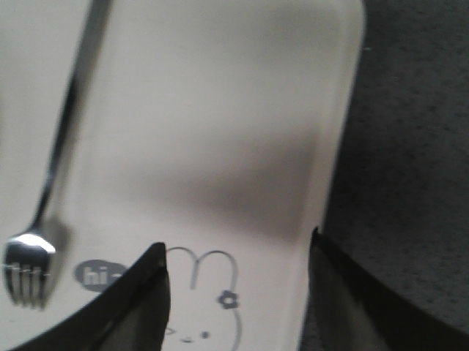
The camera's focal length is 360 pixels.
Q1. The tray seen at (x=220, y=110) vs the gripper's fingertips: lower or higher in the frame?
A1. In the frame, the tray seen at (x=220, y=110) appears higher than the gripper's fingertips.

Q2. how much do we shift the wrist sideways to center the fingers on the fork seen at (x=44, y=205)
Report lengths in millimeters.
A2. About 105 mm left, I think.

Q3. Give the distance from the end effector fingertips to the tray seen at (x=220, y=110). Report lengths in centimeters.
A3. roughly 10.3 cm

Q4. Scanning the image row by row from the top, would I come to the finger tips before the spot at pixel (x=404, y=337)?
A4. Yes.

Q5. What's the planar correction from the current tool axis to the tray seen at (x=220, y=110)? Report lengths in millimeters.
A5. The gripper should go 10 mm left and 31 mm up.

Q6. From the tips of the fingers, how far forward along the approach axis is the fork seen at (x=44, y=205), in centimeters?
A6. 7.8 cm in the pointing direction.

